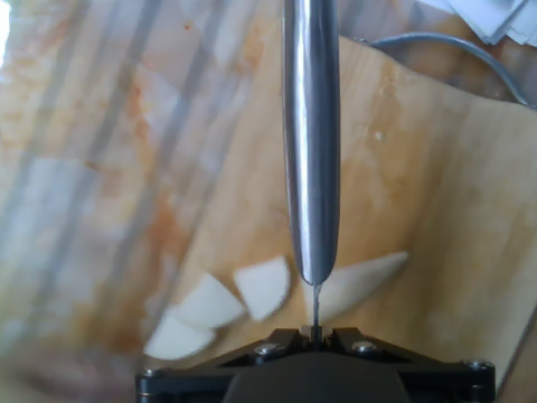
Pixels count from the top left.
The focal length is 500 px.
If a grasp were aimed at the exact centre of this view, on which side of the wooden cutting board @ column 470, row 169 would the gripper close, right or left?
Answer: left
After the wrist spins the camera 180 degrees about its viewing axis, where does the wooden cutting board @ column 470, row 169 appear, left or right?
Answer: left
